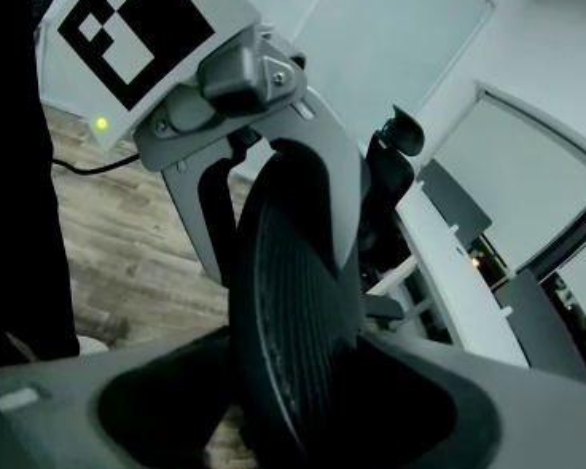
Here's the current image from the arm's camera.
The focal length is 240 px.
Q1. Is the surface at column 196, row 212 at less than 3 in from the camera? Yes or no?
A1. no

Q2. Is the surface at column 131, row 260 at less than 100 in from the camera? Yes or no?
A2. yes

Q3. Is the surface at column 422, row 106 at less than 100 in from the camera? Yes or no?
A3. yes

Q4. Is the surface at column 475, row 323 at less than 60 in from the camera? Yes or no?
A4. yes

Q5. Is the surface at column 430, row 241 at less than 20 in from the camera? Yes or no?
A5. no

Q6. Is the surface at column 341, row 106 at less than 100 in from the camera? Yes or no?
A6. yes

